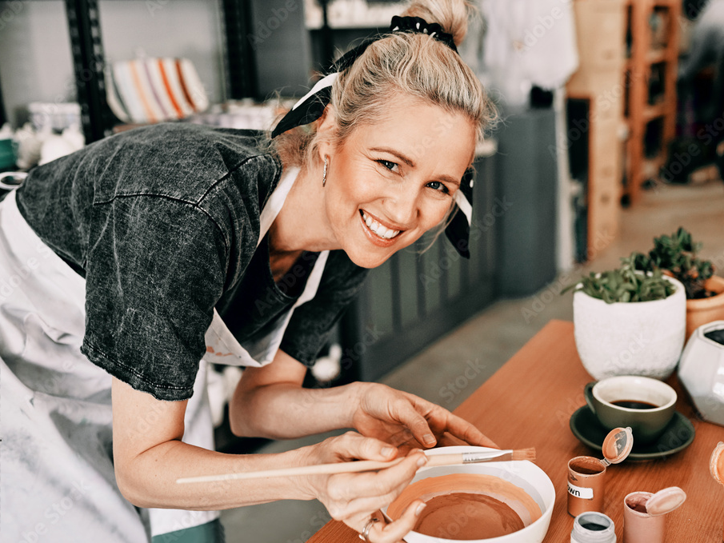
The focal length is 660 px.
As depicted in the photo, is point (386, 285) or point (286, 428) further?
point (386, 285)

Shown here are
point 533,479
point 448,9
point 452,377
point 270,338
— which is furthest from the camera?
point 452,377

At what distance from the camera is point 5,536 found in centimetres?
101

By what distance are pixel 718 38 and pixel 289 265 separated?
226 inches

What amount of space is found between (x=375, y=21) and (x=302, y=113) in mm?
2312

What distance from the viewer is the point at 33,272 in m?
1.08

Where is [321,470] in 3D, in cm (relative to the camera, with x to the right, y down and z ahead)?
(-5, 23, 75)

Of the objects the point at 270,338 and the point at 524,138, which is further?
the point at 524,138

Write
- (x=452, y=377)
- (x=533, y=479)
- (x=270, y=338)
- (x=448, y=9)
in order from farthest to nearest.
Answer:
(x=452, y=377) > (x=270, y=338) > (x=448, y=9) > (x=533, y=479)

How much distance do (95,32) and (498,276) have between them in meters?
2.45

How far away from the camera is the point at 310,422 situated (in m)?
1.12

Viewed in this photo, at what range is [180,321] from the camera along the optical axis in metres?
0.83

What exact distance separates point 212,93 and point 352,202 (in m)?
2.08

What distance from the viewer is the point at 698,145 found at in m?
5.75

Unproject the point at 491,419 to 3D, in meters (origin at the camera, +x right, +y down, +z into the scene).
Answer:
(0.21, 0.24, 1.05)

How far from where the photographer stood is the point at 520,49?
11.7 ft

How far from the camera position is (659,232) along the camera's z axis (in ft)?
15.3

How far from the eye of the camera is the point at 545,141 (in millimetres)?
3605

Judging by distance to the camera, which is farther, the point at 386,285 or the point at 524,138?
the point at 524,138

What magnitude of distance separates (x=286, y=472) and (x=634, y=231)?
14.8 feet

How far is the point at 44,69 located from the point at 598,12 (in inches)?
125

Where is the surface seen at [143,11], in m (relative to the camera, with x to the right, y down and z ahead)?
(-0.84, -1.00, 2.55)

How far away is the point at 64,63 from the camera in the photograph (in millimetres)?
2301
